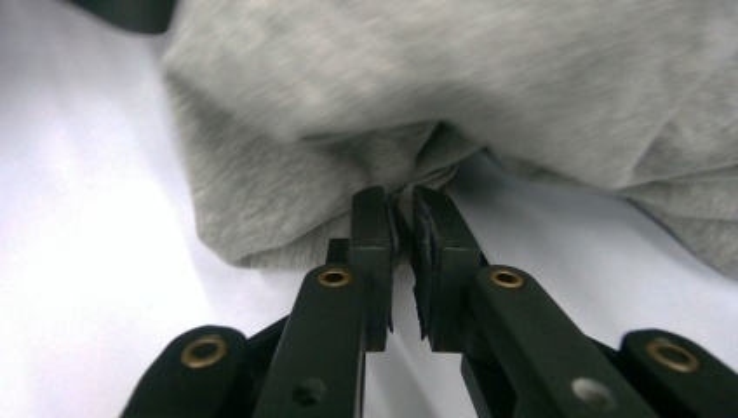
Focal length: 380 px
[request] Camera-wise, the point at (112, 63) or the point at (246, 26), which is closer?
[reply] point at (246, 26)
[request] If I drew a straight line from the point at (246, 26) to the point at (655, 68), how long would it be? In cm, please. Just the number.
[reply] 6.8
[request] Can you measure the point at (105, 208) to the point at (382, 79)? In cm, please. Just the number.
[reply] 11.2
[request] How far is the point at (260, 302) from the point at (79, 194)? In cm, please. Just the number.
[reply] 7.5
[request] In this picture, how far from the camera is the point at (382, 79)? In cm, please. Just the number.
[reply] 5.9
[request] Which of these is closer to the viewer: the point at (105, 208) or the point at (655, 68)?
[reply] point at (655, 68)
[request] I want to know how far the point at (79, 194) is from the camera. In cm, please. Just the number.
[reply] 12.6
